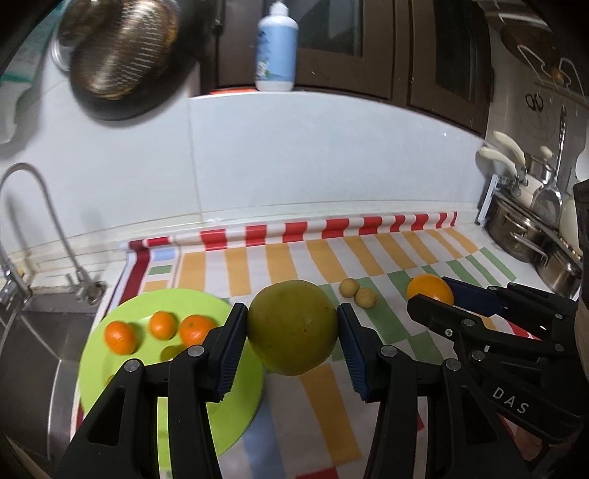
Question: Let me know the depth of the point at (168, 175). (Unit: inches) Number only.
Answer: 11.6

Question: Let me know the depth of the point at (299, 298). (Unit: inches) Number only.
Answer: 4.1

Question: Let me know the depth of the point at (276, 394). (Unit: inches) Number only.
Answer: 7.3

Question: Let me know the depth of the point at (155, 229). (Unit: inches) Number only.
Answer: 13.2

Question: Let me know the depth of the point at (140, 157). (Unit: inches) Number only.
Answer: 10.4

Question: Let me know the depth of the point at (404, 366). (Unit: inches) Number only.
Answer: 2.6

